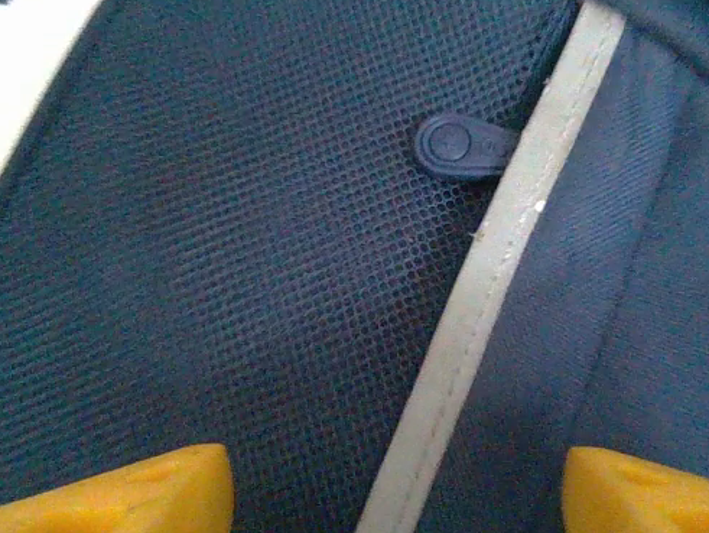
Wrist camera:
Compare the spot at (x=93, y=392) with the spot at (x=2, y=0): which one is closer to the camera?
spot at (x=93, y=392)
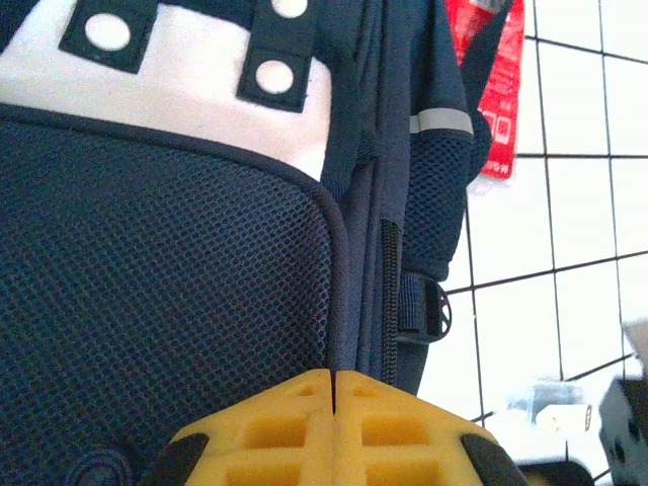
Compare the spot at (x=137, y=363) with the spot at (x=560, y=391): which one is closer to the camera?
spot at (x=137, y=363)
